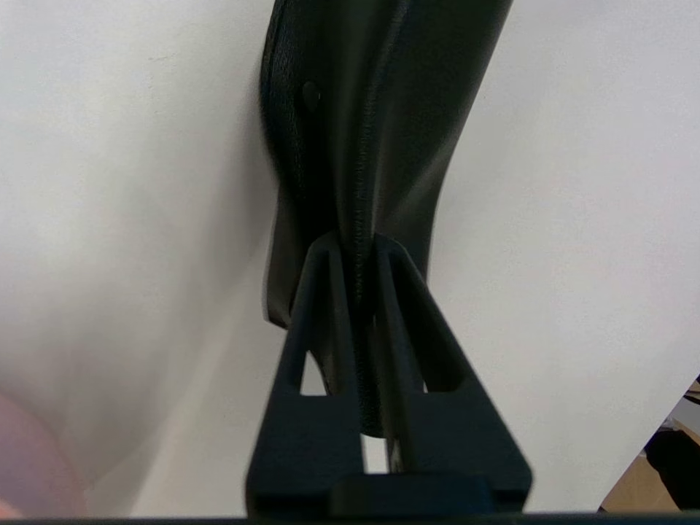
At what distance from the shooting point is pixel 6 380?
0.585 ft

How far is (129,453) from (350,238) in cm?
16.1

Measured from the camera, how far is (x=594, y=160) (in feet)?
0.701

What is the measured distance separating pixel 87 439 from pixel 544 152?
9.17 inches

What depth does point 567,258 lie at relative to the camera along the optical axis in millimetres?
228

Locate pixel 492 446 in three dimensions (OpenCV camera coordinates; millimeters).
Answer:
(20, 26, 67)

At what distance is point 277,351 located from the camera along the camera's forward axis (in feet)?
0.672

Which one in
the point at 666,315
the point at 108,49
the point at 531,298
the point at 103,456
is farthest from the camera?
the point at 666,315

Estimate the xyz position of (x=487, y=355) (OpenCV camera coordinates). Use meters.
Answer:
(0.067, 0.046, 0.235)

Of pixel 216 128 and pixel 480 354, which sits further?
pixel 480 354

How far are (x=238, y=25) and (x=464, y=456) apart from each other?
0.154 m

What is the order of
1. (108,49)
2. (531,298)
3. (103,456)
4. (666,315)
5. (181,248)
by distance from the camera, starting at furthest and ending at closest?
(666,315) → (531,298) → (103,456) → (181,248) → (108,49)

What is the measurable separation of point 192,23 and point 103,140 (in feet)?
0.165

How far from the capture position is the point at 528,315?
233mm

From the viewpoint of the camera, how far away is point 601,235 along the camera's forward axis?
0.228 meters

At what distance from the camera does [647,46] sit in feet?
0.664

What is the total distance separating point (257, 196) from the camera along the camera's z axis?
0.594ft

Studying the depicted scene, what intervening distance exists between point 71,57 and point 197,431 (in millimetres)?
157

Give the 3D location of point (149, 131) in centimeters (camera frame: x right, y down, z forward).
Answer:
(-7.2, -4.7, 16.4)

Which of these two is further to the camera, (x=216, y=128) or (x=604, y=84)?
(x=604, y=84)

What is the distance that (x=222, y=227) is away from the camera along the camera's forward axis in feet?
0.595

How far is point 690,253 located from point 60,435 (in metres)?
0.311

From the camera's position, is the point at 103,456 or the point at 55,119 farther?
the point at 103,456
